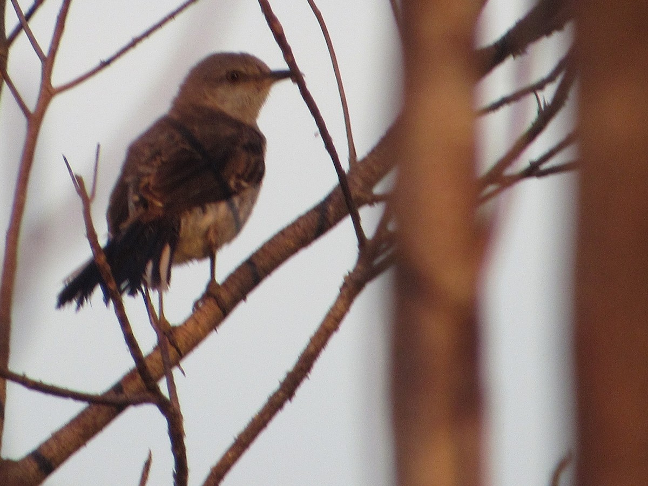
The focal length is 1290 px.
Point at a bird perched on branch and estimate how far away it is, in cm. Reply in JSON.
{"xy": [185, 179], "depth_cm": 76.2}
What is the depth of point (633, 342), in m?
0.343
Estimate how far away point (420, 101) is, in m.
0.367
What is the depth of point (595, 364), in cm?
34.4
